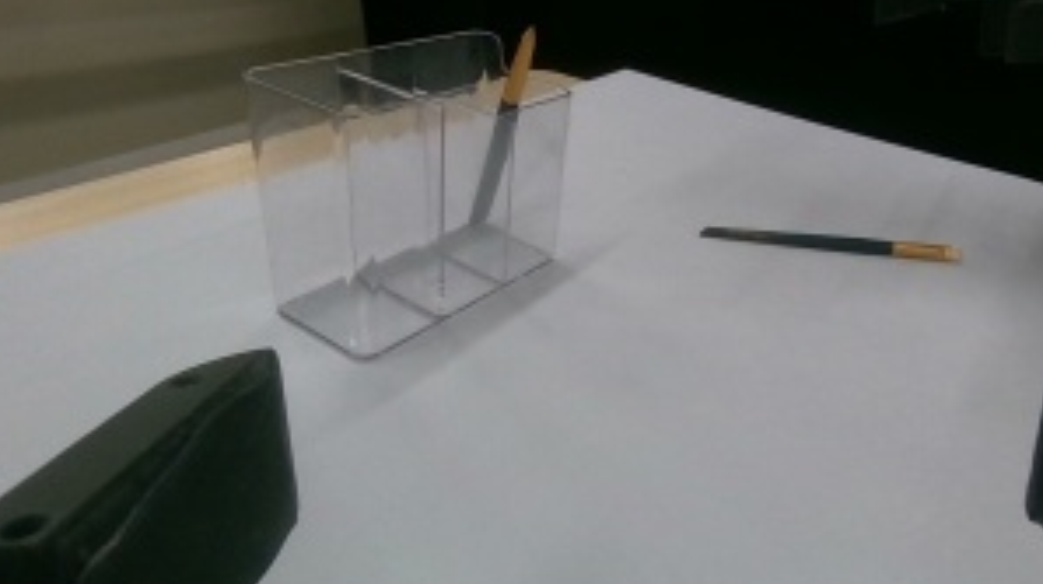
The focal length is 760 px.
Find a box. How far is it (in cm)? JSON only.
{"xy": [411, 173], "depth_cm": 27.7}
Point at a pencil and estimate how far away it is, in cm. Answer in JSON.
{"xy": [915, 250], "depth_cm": 42.6}
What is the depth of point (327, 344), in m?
0.307
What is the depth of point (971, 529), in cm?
25.5
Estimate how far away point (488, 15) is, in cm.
126.6
